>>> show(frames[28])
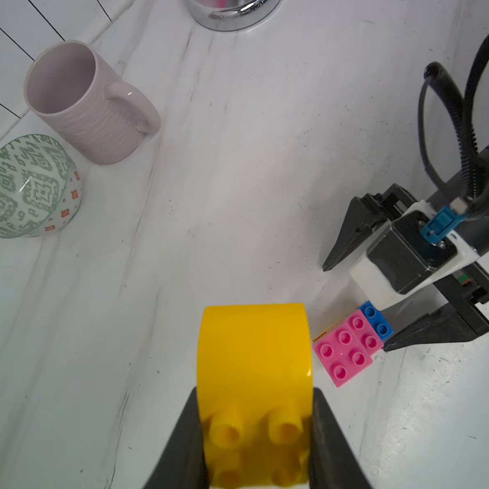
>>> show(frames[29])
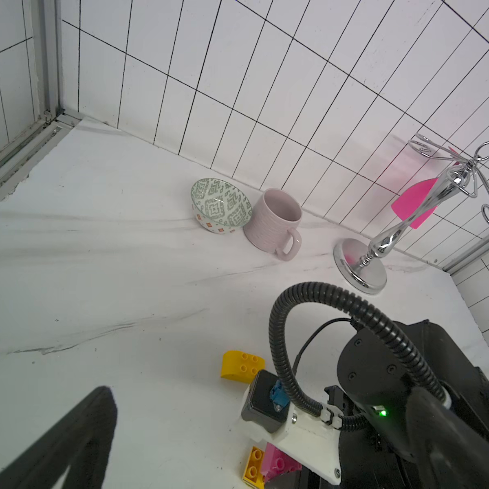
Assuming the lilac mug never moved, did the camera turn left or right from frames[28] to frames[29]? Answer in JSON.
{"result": "left"}

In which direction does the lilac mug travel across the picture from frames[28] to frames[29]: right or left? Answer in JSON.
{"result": "right"}

